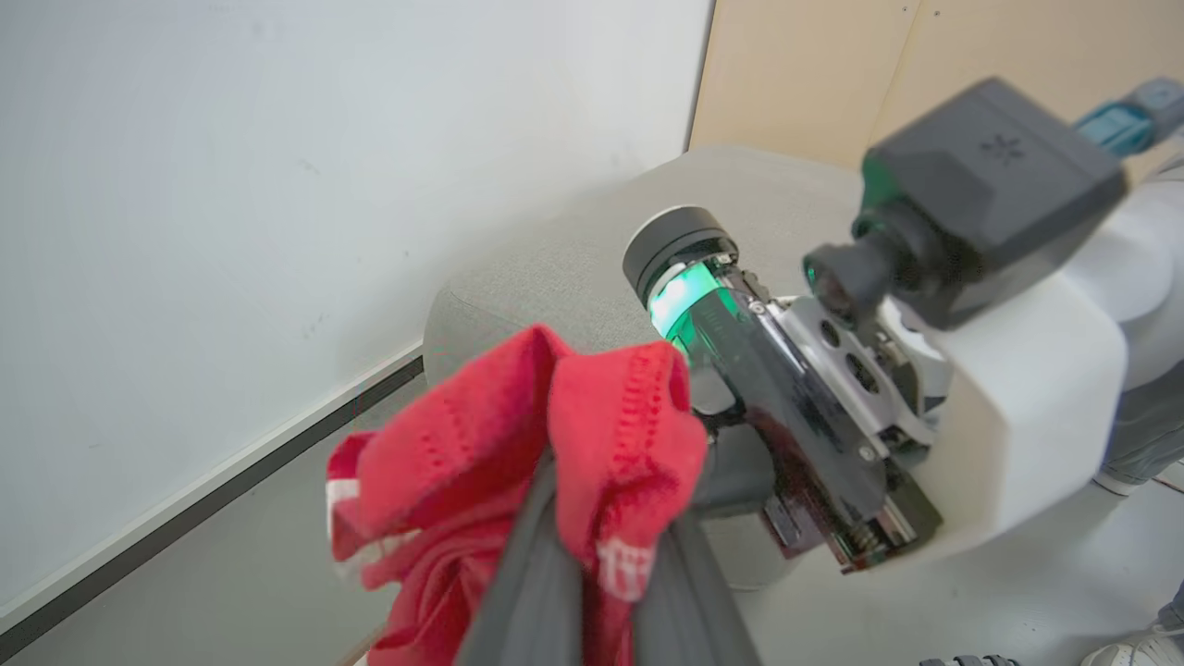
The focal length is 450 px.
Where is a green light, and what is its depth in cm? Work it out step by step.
Position in the image: (692, 283)
Endpoints: (653, 323), (709, 269)
Apparent size = √((709 − 653)² + (323 − 269)²) = 78 px
Real size ≈ 2.9 cm
Depth = focal length × real size ÷ apparent size = 450 × 2.9 ÷ 78 = 16.7 cm
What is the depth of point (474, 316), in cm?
58.3
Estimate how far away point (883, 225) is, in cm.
8.7
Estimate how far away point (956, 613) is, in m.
0.67
